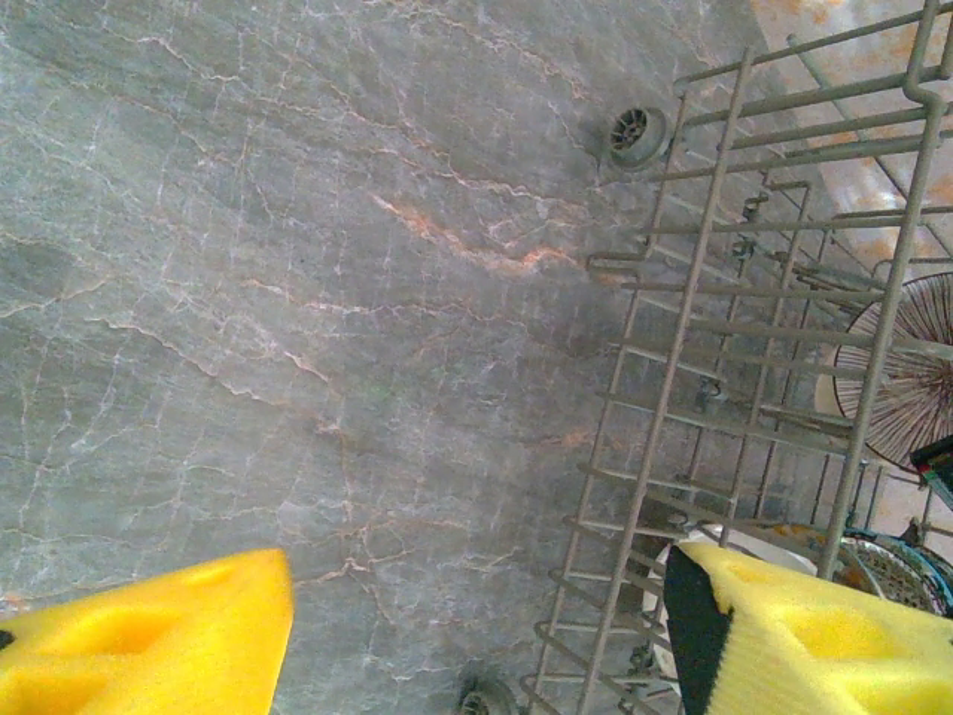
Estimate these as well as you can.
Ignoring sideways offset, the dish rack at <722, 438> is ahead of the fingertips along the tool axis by 327 millimeters.
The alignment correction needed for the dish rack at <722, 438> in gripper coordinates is 197 millimeters to the right and 189 millimeters down.
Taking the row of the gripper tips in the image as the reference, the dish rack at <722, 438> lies above it.
